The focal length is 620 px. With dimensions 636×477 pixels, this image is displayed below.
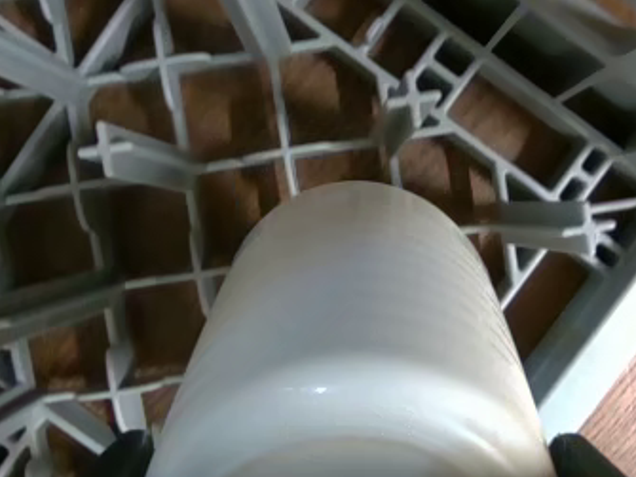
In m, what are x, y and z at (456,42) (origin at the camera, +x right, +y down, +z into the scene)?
(0.050, -0.070, 0.218)

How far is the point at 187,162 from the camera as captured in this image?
0.217 meters

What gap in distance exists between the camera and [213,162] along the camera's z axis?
230 mm

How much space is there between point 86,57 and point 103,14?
19 millimetres

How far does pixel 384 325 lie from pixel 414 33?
0.576ft

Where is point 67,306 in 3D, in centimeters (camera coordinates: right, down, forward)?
(-7.4, 2.0, 18.7)

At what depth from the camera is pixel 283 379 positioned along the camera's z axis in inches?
2.88

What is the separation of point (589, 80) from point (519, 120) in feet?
0.139

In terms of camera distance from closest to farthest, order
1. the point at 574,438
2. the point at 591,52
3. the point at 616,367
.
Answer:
the point at 574,438, the point at 591,52, the point at 616,367

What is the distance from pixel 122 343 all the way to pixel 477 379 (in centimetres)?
18.4

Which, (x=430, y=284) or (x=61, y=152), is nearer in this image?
(x=430, y=284)

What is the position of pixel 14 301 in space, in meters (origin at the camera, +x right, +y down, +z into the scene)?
(-0.079, 0.016, 0.165)

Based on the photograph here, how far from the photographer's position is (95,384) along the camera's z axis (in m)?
0.242

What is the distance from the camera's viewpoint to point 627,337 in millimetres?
208

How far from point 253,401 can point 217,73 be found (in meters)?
0.183

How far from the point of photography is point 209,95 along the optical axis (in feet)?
0.771

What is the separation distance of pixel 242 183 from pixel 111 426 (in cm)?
10.7

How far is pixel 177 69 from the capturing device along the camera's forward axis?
0.225 m

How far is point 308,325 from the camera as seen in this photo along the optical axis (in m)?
0.081

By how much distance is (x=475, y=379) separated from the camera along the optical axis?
0.077 m

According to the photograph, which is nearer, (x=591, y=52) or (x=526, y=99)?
(x=591, y=52)

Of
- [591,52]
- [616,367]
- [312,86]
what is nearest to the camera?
[591,52]

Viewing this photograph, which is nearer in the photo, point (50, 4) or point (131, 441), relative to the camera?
point (131, 441)
